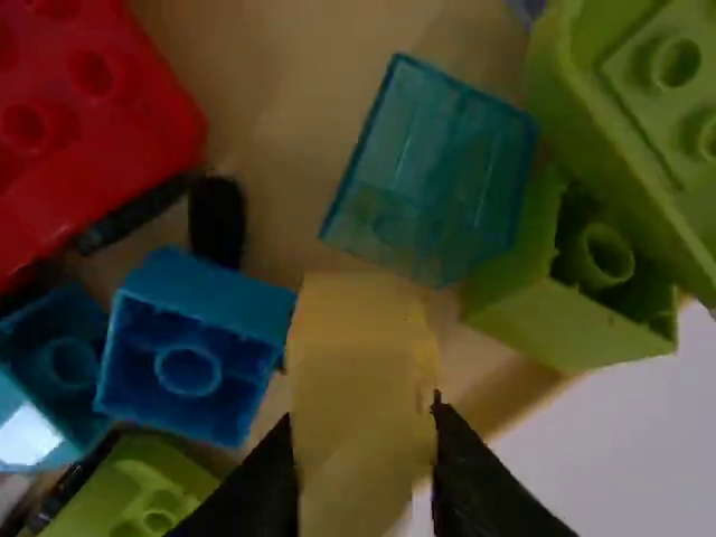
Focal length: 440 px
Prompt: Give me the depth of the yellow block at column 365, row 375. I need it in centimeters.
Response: 6.8 centimeters.

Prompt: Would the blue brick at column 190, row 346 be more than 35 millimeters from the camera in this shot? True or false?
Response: true

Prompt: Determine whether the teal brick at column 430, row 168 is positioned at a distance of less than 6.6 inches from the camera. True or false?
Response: true

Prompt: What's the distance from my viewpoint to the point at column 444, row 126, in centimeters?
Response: Depth: 8.4 centimeters.

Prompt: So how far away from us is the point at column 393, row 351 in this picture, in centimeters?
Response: 6.7 centimeters or so.

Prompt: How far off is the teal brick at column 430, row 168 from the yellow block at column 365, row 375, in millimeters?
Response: Looks like 41 millimeters.

